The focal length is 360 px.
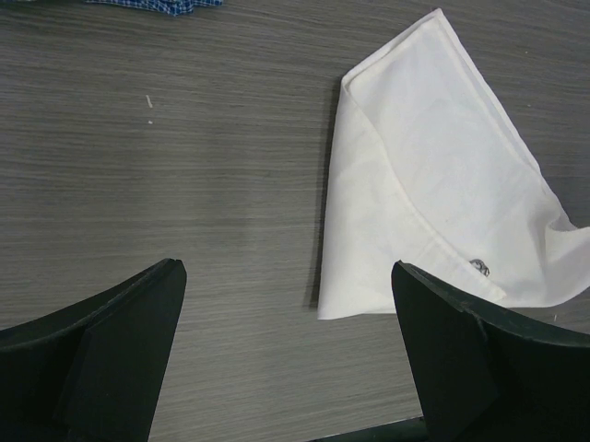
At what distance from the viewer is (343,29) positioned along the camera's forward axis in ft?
1.188

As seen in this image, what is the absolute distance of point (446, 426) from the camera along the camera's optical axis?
0.098 m

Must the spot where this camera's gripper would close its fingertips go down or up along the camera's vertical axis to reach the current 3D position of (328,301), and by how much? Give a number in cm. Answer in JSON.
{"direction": "down", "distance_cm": 5.7}

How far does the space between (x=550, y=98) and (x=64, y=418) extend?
0.569 m

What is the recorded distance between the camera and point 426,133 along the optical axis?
1.304 feet

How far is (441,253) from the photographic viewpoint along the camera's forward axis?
1.331 feet

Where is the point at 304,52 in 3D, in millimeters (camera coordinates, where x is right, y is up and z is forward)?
(8, 166, 351)

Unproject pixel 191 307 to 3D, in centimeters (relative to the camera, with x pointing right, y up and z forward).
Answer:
(-9.5, -7.7, 32.8)

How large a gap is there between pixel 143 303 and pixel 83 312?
21mm

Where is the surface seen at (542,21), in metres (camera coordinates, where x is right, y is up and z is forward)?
(0.306, 0.251, 0.445)

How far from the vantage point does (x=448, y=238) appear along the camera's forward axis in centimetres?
41.3

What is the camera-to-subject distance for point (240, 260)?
1.117ft

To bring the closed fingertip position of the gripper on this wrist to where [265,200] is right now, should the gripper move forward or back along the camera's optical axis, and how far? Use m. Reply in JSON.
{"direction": "forward", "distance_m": 0.196}

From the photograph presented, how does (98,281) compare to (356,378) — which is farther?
(356,378)

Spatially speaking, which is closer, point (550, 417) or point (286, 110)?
point (550, 417)

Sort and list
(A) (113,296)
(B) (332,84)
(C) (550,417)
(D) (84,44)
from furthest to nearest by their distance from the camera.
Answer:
(B) (332,84) > (D) (84,44) > (A) (113,296) > (C) (550,417)

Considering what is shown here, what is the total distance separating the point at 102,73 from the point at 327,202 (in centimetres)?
22.5

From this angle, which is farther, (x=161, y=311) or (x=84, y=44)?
(x=84, y=44)

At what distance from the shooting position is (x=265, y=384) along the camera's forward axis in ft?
1.161

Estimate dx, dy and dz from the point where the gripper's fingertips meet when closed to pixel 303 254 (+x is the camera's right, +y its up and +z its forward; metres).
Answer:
(0.011, -0.013, 0.211)

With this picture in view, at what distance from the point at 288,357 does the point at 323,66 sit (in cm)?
29.2

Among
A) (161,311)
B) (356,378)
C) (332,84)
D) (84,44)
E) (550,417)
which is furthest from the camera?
(356,378)

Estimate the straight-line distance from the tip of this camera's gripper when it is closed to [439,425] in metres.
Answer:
0.076

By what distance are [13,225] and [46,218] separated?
23 millimetres

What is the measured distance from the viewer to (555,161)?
1.517 ft

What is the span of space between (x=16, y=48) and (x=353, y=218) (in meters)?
0.308

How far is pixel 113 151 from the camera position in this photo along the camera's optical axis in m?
0.303
